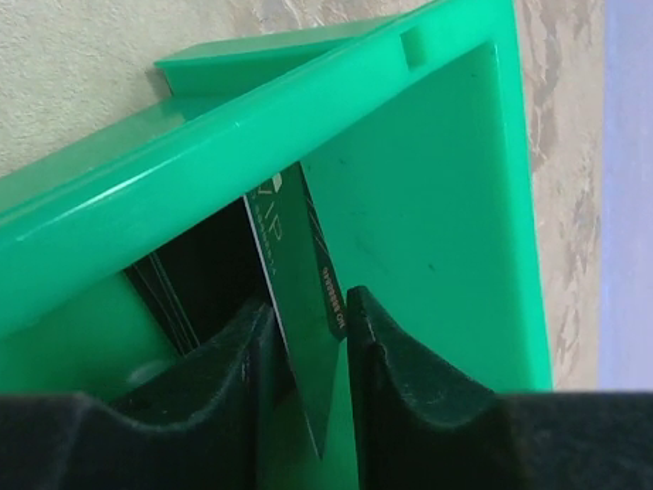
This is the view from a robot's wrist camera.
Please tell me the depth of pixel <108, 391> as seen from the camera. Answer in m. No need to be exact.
0.14m from the camera.
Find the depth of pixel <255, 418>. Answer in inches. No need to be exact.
The depth is 4in.
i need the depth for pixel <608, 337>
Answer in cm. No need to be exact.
Looks like 44cm.
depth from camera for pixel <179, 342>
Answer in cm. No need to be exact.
Estimated at 15cm.
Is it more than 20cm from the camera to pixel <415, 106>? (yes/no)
No.
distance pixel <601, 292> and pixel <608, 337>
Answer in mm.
That's roughly 42mm.
